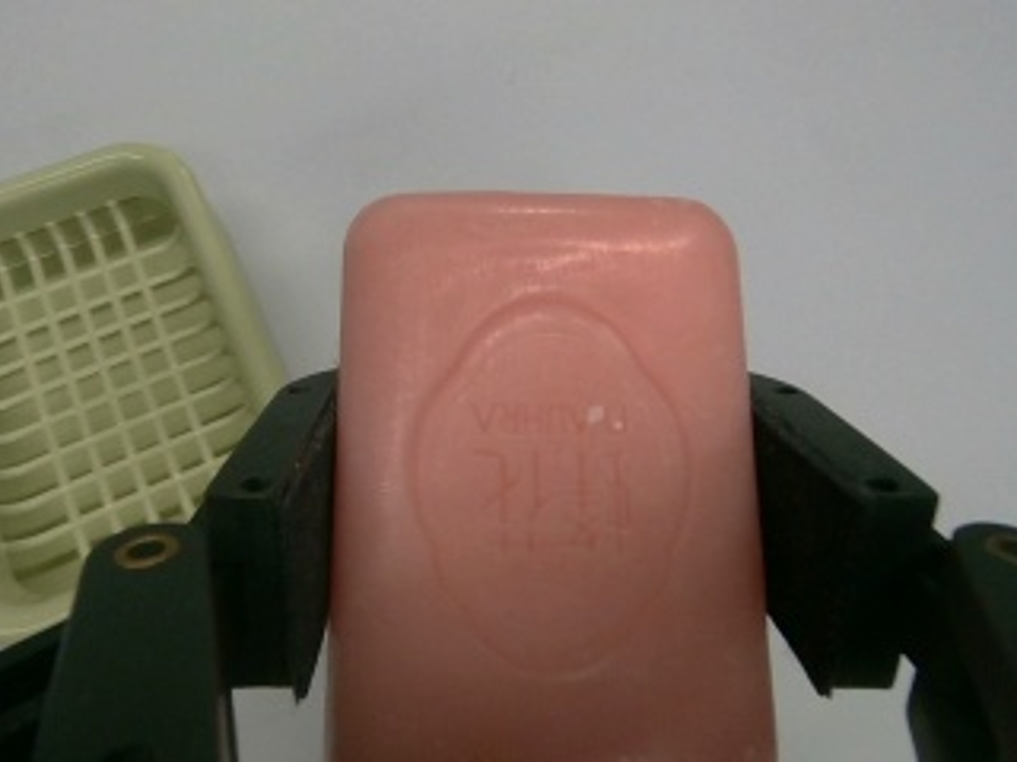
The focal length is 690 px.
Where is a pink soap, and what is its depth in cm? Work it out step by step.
Pixel: (548, 604)
Endpoints: (338, 477), (751, 477)
Span in pixels = 751 − 338 = 413 px
Real span ≈ 4.9 cm
Depth = focal length × real span / span in pixels = 690 × 4.9 / 413 = 8.2 cm
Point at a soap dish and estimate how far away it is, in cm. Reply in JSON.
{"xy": [84, 366], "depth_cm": 18.7}
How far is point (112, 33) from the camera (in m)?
0.25
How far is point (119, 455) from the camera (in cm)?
17.8
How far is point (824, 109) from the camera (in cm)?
25.5
